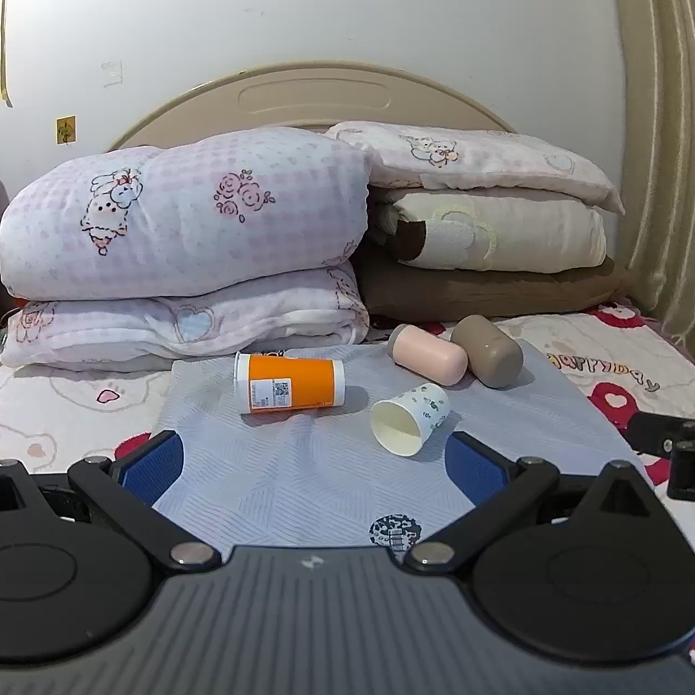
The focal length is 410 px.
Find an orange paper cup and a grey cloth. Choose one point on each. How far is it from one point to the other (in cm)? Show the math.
Orange paper cup: at (266, 382), depth ≈ 47.9 cm
Grey cloth: at (309, 479), depth ≈ 41.0 cm
Offset across the image ≈ 10.7 cm
Depth offset = 47.9 − 41.0 = 6.9 cm
Straight-line distance = √(offset across the image² + depth offset²) = √(10.7² + 6.9²) = 12.7 cm
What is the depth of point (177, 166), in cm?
54.8
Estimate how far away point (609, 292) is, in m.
0.72
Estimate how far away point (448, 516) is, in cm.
35.7
